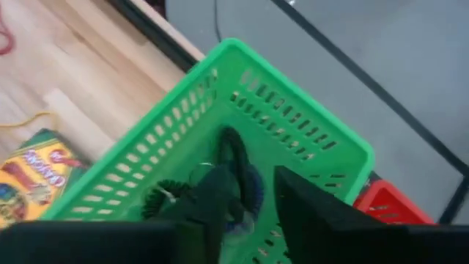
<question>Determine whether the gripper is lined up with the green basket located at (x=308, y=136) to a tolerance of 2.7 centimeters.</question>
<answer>no</answer>
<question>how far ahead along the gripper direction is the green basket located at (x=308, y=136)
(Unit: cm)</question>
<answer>Still 5.2 centimeters.</answer>
